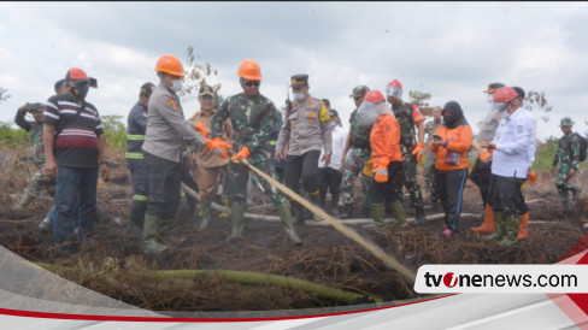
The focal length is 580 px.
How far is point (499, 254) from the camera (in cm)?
405.9
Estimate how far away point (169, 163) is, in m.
5.419
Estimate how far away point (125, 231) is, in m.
4.140
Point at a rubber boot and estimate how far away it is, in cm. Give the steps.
Position in the image: (288, 223)
Opposite edges: (281, 206), (297, 243)
Apparent size = √((297 - 281)² + (243 - 206)²) = 40 px
True size ≈ 33.5 cm
Depth = focal length · true size / apparent size = 580 · 33.5 / 40 = 485.8 cm
